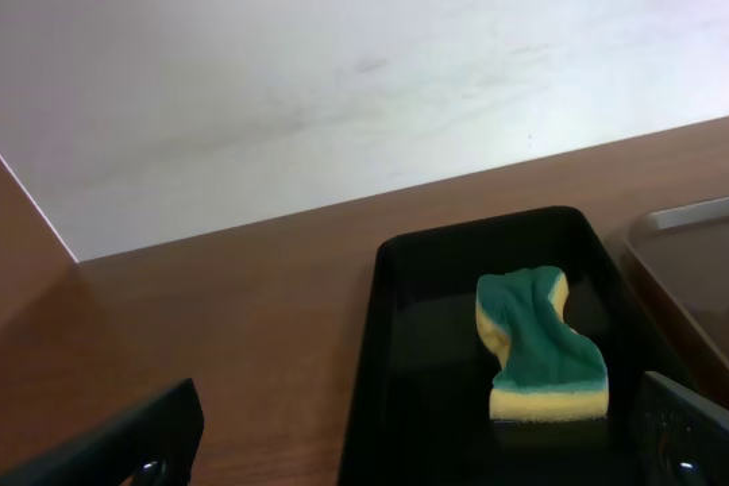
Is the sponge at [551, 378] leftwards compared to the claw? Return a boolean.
False
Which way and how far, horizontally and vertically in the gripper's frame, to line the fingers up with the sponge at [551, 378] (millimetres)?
Right: 77 mm, then down: 111 mm
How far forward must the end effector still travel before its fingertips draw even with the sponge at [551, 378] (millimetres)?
125 mm
